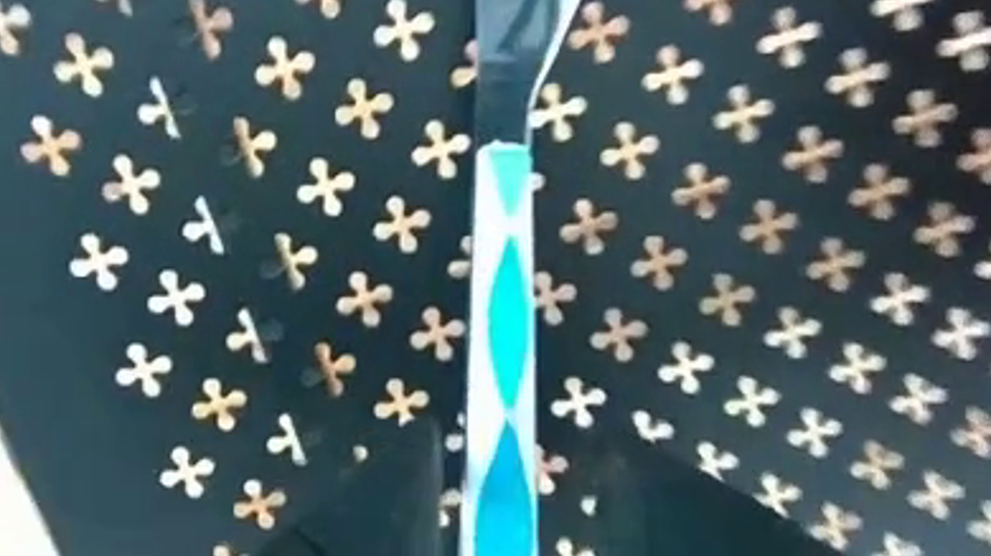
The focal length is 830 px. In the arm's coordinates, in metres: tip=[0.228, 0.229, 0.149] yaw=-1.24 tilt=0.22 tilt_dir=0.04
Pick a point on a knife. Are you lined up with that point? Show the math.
Knife: pixel (501, 394)
Spot straight below the gripper: (518, 454)
Error right in the image ≈ -0.002 m
Error up in the image ≈ 0.008 m
Image right, in the arm's axes = (cos(yaw), sin(yaw)) = (cos(-1.24), sin(-1.24)) = (0.325, -0.946)
Image up, in the arm's axes = (-sin(yaw), cos(yaw)) = (0.946, 0.325)
Move = error right · image right + error up · image up = -0.002 · (0.325, -0.946) + 0.008 · (0.946, 0.325) = (0.007, 0.004) m
Goal = tip + move = (0.228, 0.229) + (0.007, 0.004) = (0.235, 0.233) m
Length of the move = √(0.007² + 0.004²) = 0.008 m
Lined up (within 0.02 m)? 0.008 < 0.02, so yes
